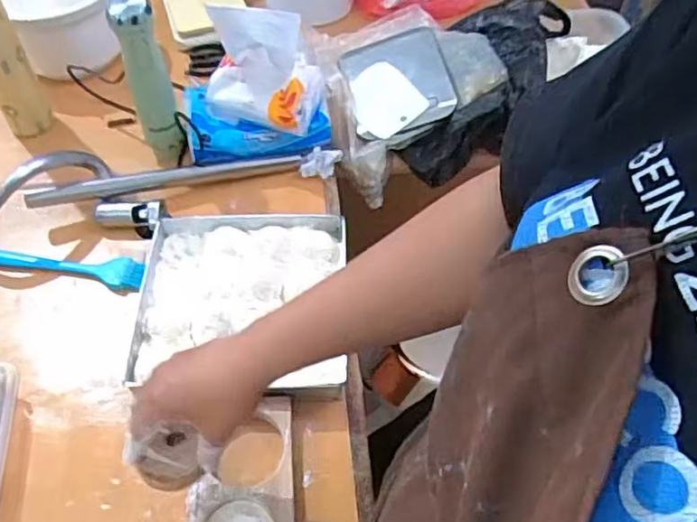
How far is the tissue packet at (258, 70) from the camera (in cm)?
76.5
